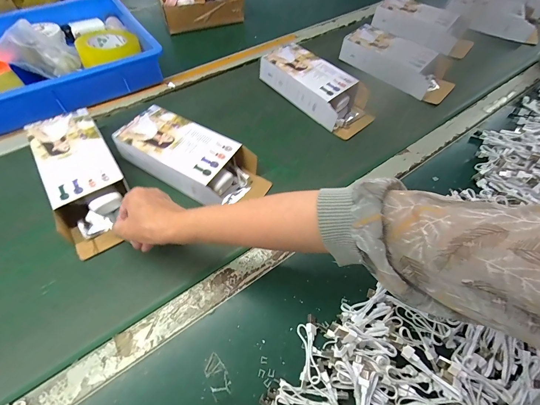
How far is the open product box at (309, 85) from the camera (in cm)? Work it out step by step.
Edges: (270, 51), (369, 124)
True size ≈ 25.6 cm
Apparent size = √((369 − 270)² + (124 − 51)²) = 123 px
Focal length ≈ 280 px
Distance from the camera = focal length × true size / apparent size = 280 × 25.6 / 123 = 58.3 cm
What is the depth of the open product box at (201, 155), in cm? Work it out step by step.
Edges: (129, 121), (260, 197)
True size ≈ 25.5 cm
Apparent size = √((260 − 129)² + (197 − 121)²) = 151 px
Distance from the camera = focal length × true size / apparent size = 280 × 25.5 / 151 = 47.3 cm
